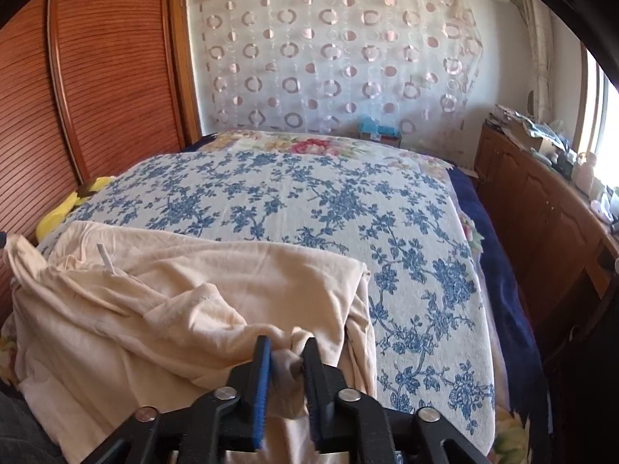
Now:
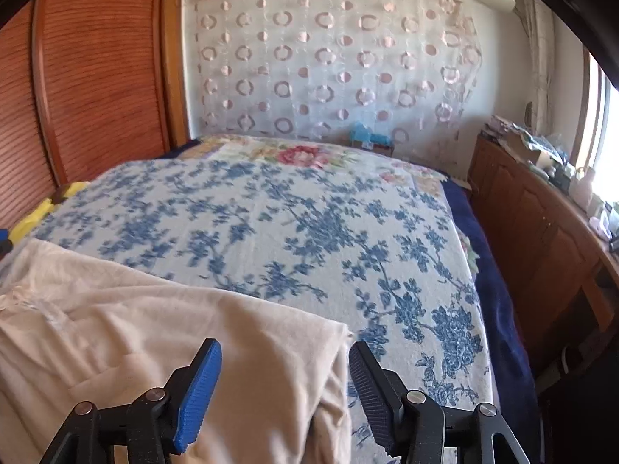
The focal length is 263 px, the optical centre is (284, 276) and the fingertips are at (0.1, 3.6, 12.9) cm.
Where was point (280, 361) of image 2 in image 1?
[319, 281]
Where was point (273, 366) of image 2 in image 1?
[314, 286]
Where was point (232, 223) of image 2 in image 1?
[266, 200]
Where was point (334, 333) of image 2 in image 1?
[357, 265]
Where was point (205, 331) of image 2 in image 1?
[258, 270]
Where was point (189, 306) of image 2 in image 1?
[243, 254]
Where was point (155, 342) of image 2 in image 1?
[216, 281]
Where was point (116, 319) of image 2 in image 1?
[181, 267]
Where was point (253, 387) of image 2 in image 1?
[300, 302]
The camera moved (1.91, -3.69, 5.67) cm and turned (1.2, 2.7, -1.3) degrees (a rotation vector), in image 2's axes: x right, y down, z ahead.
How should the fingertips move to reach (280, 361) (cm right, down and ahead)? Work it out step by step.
In image 1: (319, 281)
Lens distortion: small
Corrected for the turn = (319, 281) rotated by (-1.2, -2.7, 1.3) degrees = (306, 287)
Disparity in y = 287 − 361 = -74 px
Pixels from centre = 287 − 276 = 11 px
Depth = (focal length × move down − pixels from centre × move ahead) ÷ disparity = (263 × (-3.69) − 11 × 5.67) ÷ (-74) = (-970.47 − 62.37) ÷ (-74) = -1032.84 ÷ (-74) = 14.0 cm
Right of the camera ≈ -0.3 cm
Down from the camera ≈ 4.7 cm
Offset = (right, down, depth) − fingertips = (-0.3, 4.7, 14.0) − (0.1, 3.6, 12.9) = (-0.4, 1.1, 1.1) cm
Between the fingers? maybe
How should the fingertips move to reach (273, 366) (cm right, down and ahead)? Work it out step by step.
In image 1: (314, 286)
Lens distortion: small
Corrected for the turn = (314, 286) rotated by (-1.2, -2.7, 1.3) degrees = (301, 292)
Disparity in y = 292 − 366 = -74 px
Pixels from centre = 292 − 276 = 16 px
Depth = (focal length × move down − pixels from centre × move ahead) ÷ disparity = (263 × (-3.69) − 16 × 5.67) ÷ (-74) = (-970.47 − 90.72) ÷ (-74) = -1061.19 ÷ (-74) = 14.3 cm
Right of the camera ≈ -0.7 cm
Down from the camera ≈ 5.1 cm
Offset = (right, down, depth) − fingertips = (-0.7, 5.1, 14.3) − (0.1, 3.6, 12.9) = (-0.8, 1.5, 1.4) cm
Between the fingers? maybe
